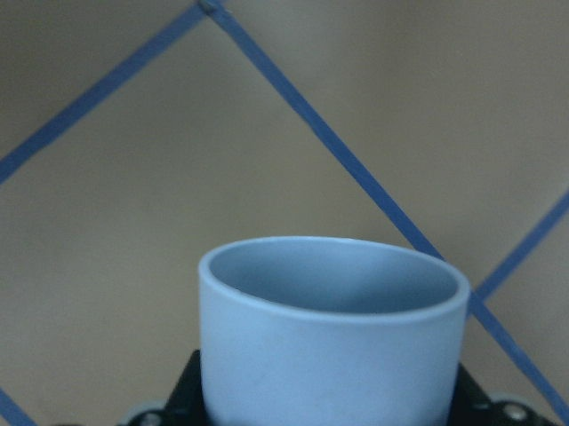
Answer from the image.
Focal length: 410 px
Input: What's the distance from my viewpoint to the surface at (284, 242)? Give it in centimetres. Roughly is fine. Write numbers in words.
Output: Nineteen centimetres
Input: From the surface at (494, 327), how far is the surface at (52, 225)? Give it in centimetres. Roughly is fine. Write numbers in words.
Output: Twenty-eight centimetres
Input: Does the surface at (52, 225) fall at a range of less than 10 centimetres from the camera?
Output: No
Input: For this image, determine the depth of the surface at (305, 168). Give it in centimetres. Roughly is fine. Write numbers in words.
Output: Twenty-five centimetres
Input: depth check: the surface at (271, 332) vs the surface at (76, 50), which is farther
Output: The surface at (76, 50)
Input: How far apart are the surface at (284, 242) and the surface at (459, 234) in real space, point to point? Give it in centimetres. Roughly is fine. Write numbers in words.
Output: Fourteen centimetres
